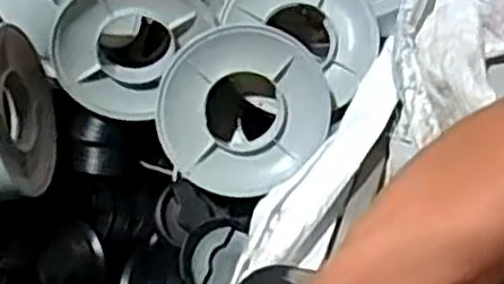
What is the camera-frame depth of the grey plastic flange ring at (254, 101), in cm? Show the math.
Edges: (156, 112), (333, 112)
Actual span across the line of sight ≈ 16.1 cm
Apparent span = 333 - 156 = 177 px
Focal length ≈ 800 px
Depth = focal length × actual span / apparent span = 800 × 16.1 / 177 = 72.8 cm
